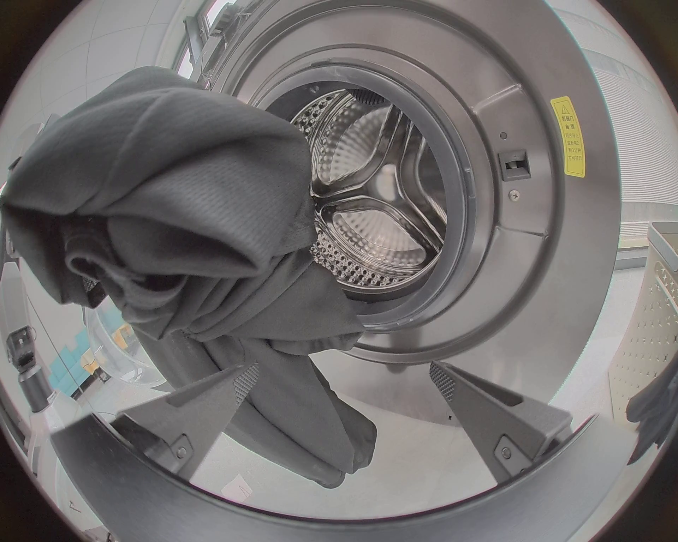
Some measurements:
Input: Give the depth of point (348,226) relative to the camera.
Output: Roughly 21.3 inches.
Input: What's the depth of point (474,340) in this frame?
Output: Roughly 6.4 inches.
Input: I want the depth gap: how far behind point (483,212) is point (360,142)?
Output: Roughly 10.9 inches.
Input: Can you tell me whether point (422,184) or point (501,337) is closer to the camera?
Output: Point (501,337).
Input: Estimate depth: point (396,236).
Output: Roughly 18.5 inches.
